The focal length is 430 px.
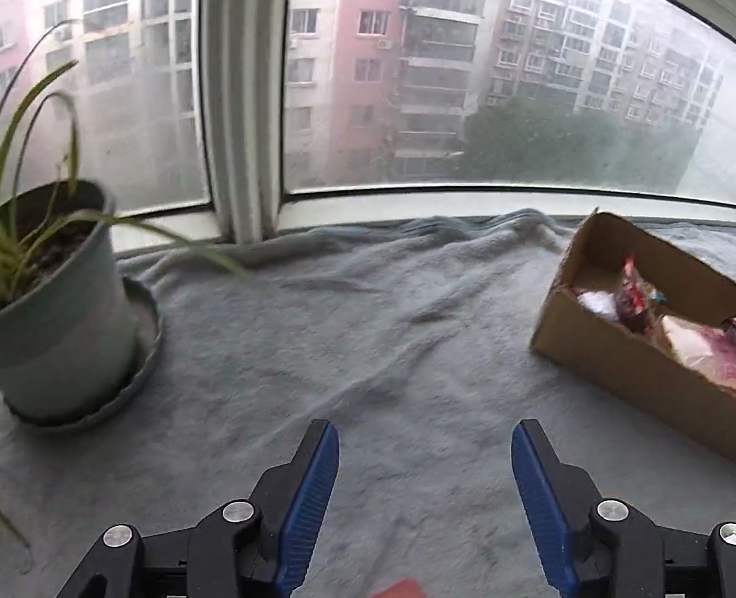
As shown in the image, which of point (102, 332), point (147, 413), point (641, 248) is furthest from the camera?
point (641, 248)

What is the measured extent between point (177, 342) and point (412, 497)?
0.646ft

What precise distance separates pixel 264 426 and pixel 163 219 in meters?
0.238

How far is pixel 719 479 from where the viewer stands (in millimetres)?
215

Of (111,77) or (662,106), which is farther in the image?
(662,106)

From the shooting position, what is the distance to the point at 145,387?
0.859 feet

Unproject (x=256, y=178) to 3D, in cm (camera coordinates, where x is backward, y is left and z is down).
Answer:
(-33.7, 9.4, -9.9)

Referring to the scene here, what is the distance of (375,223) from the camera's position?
40.1 centimetres

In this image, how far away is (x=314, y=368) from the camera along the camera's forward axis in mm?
284

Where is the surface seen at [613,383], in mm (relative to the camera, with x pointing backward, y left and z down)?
(-269, -178, 61)

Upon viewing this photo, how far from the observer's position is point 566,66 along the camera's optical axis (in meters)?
0.363

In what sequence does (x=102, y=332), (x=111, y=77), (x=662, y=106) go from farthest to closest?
(x=662, y=106)
(x=111, y=77)
(x=102, y=332)

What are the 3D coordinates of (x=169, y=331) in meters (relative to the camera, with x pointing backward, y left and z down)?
(-0.300, 0.152, 0.023)

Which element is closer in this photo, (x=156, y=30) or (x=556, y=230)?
(x=156, y=30)

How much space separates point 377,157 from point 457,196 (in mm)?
96

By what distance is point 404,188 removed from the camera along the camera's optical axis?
429 mm

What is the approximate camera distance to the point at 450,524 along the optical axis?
20.8 cm

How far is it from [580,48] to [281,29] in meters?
0.298

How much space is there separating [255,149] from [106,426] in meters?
0.232

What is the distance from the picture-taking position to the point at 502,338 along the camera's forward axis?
1.031 feet

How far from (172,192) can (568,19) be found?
421mm

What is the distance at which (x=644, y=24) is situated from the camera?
327mm

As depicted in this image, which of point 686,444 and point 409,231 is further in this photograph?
point 409,231
